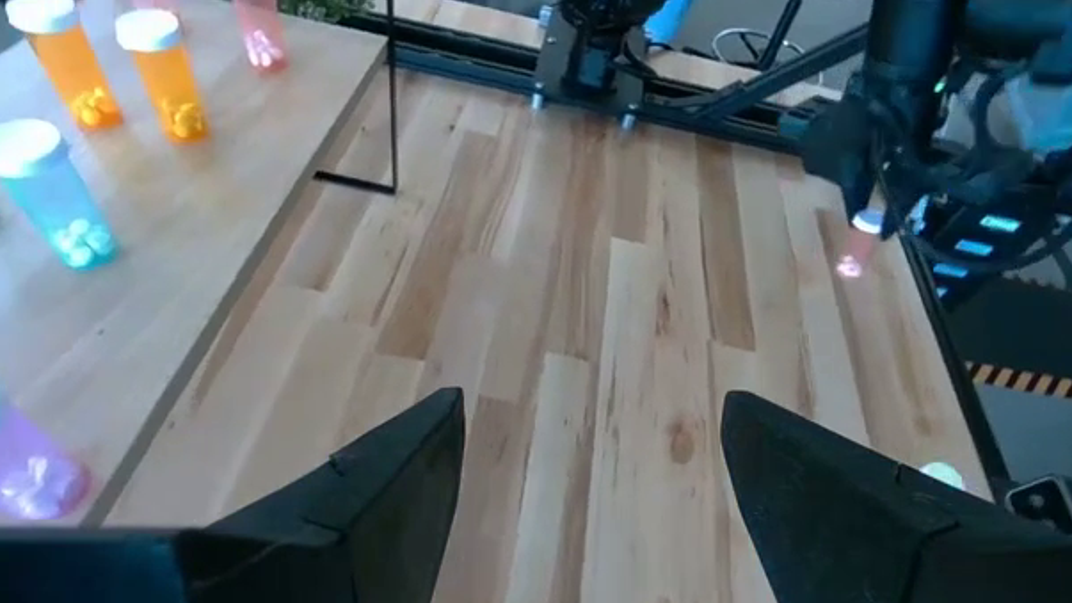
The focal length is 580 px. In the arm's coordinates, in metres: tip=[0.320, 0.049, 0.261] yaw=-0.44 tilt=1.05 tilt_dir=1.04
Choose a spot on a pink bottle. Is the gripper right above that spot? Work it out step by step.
Pink bottle: pixel (34, 481)
Going straight down, the gripper lands: below the picture
Error right in the picture ≈ -0.165 m
Error up in the picture ≈ 0.022 m
Picture right, in the arm's axes = (cos(yaw), sin(yaw)) = (cos(-0.44), sin(-0.44)) = (0.905, -0.426)
Picture up, in the arm's axes = (-sin(yaw), cos(yaw)) = (0.426, 0.905)
Move = error right × picture right + error up × picture up = -0.165 × (0.905, -0.426) + 0.022 × (0.426, 0.905) = (-0.140, 0.090) m
New position = tip + move = (0.320, 0.049) + (-0.140, 0.090) = (0.180, 0.139) m
Distance to move = √((-0.140)² + 0.090²) = 0.166 m
Lined up (within 0.02 m)? 0.166 ≥ 0.02, so no
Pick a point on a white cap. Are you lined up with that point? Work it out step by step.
White cap: pixel (22, 143)
Going straight down, the gripper lands: below the picture
Error right in the picture ≈ -0.207 m
Error up in the picture ≈ 0.136 m
Picture right, in the arm's axes = (cos(yaw), sin(yaw)) = (cos(-0.44), sin(-0.44)) = (0.905, -0.426)
Picture up, in the arm's axes = (-sin(yaw), cos(yaw)) = (0.426, 0.905)
Move = error right × picture right + error up × picture up = -0.207 × (0.905, -0.426) + 0.136 × (0.426, 0.905) = (-0.129, 0.211) m
New position = tip + move = (0.320, 0.049) + (-0.129, 0.211) = (0.191, 0.260) m
Distance to move = √((-0.129)² + 0.211²) = 0.247 m
Lined up (within 0.02 m)? 0.247 ≥ 0.02, so no
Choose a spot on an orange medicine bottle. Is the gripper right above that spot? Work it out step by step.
Orange medicine bottle: pixel (77, 91)
Going straight down, the gripper lands: below the picture
Error right in the picture ≈ -0.250 m
Error up in the picture ≈ 0.229 m
Picture right, in the arm's axes = (cos(yaw), sin(yaw)) = (cos(-0.44), sin(-0.44)) = (0.905, -0.426)
Picture up, in the arm's axes = (-sin(yaw), cos(yaw)) = (0.426, 0.905)
Move = error right × picture right + error up × picture up = -0.250 × (0.905, -0.426) + 0.229 × (0.426, 0.905) = (-0.129, 0.314) m
New position = tip + move = (0.320, 0.049) + (-0.129, 0.314) = (0.191, 0.363) m
Distance to move = √((-0.129)² + 0.314²) = 0.339 m
Lined up (within 0.02 m)? 0.339 ≥ 0.02, so no
